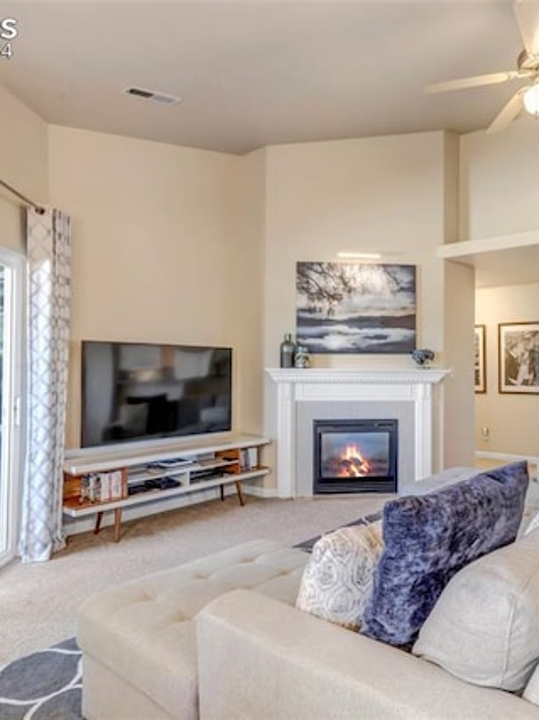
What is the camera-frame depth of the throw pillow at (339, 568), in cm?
143.4
